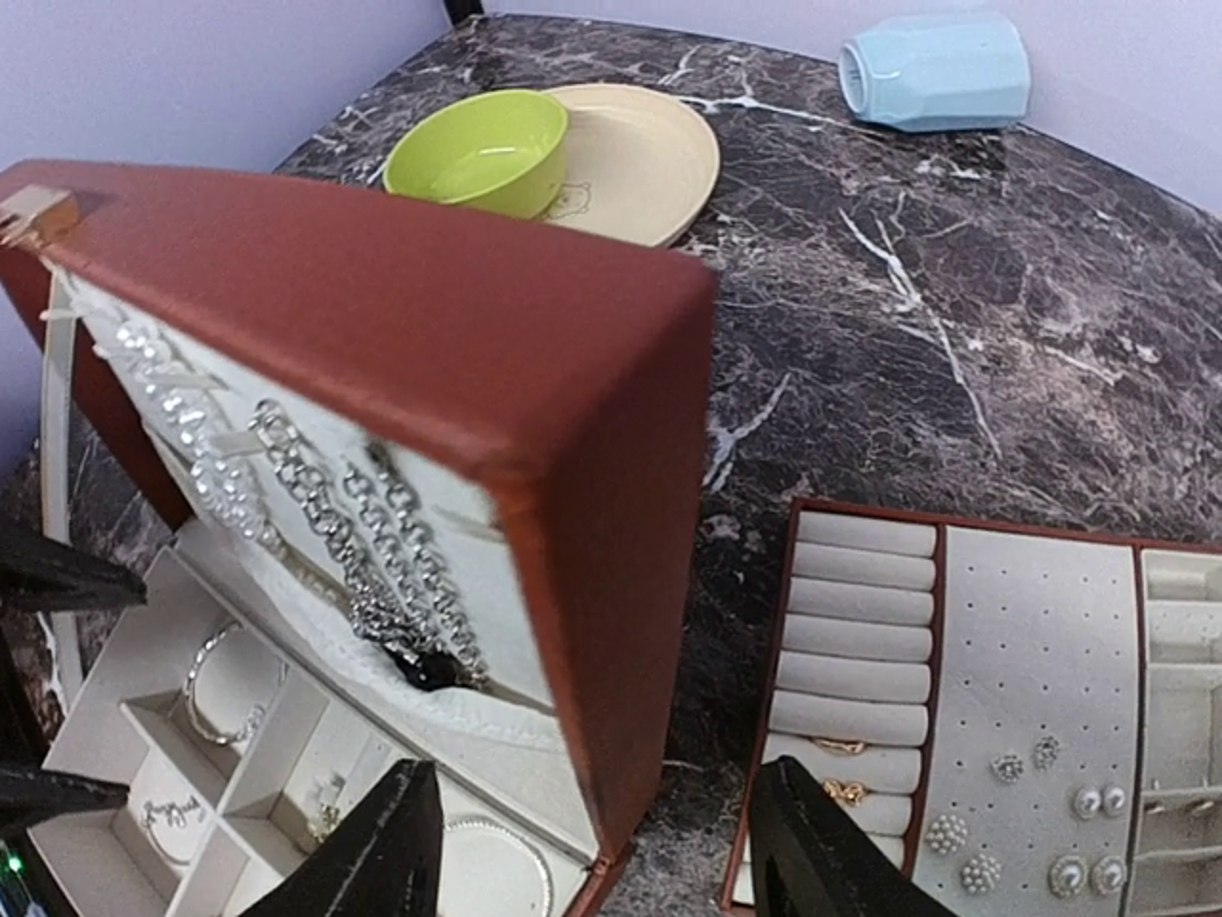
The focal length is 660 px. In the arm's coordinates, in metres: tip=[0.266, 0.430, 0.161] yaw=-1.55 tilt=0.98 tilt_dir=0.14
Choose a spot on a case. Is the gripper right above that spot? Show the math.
Case: pixel (506, 367)
Where the gripper would land: (604, 793)
Error right in the image ≈ 0.007 m (measured in the arm's xy plane; from this camera angle, the point appears left of the landing spot)
Error up in the image ≈ 0.027 m
Image right, in the arm's axes = (cos(yaw), sin(yaw)) = (cos(-1.55), sin(-1.55)) = (0.021, -1.000)
Image up, in the arm's axes = (-sin(yaw), cos(yaw)) = (1.000, 0.021)
Move = error right * image right + error up * image up = 0.007 * (0.021, -1.000) + 0.027 * (1.000, 0.021) = (0.027, -0.006) m
Goal = tip + move = (0.266, 0.430) + (0.027, -0.006) = (0.293, 0.424) m
Distance to move = sqrt(0.027^2 + (-0.006)^2) = 0.028 m
Lined up (within 0.02 m)? 0.028 >= 0.02, so no
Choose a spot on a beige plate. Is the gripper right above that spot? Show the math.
Beige plate: pixel (642, 151)
Where the gripper would land: (604, 793)
Error right in the image ≈ 0.006 m
Error up in the image ≈ 0.358 m
Image right, in the arm's axes = (cos(yaw), sin(yaw)) = (cos(-1.55), sin(-1.55)) = (0.021, -1.000)
Image up, in the arm's axes = (-sin(yaw), cos(yaw)) = (1.000, 0.021)
Move = error right * image right + error up * image up = 0.006 * (0.021, -1.000) + 0.358 * (1.000, 0.021) = (0.358, 0.002) m
Goal = tip + move = (0.266, 0.430) + (0.358, 0.002) = (0.624, 0.432) m
Distance to move = sqrt(0.358^2 + 0.002^2) = 0.358 m
Lined up (within 0.02 m)? 0.358 >= 0.02, so no
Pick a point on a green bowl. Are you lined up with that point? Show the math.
Green bowl: pixel (489, 151)
Where the gripper would land: (604, 793)
Error right in the image ≈ -0.090 m
Error up in the image ≈ 0.368 m
Image right, in the arm's axes = (cos(yaw), sin(yaw)) = (cos(-1.55), sin(-1.55)) = (0.021, -1.000)
Image up, in the arm's axes = (-sin(yaw), cos(yaw)) = (1.000, 0.021)
Move = error right * image right + error up * image up = -0.090 * (0.021, -1.000) + 0.368 * (1.000, 0.021) = (0.366, 0.098) m
Goal = tip + move = (0.266, 0.430) + (0.366, 0.098) = (0.632, 0.528) m
Distance to move = sqrt(0.366^2 + 0.098^2) = 0.379 m
Lined up (within 0.02 m)? 0.379 >= 0.02, so no
